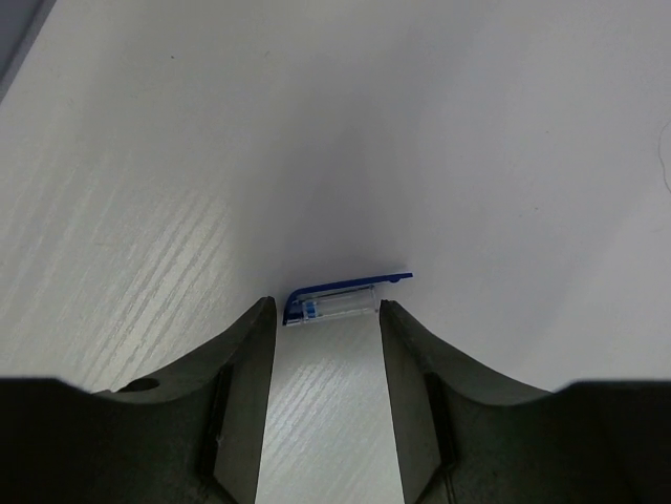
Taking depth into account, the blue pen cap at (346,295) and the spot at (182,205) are 68 millimeters apart.
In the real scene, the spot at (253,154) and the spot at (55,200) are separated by 69 millimeters, point to point.
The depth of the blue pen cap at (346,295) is 158 millimeters.
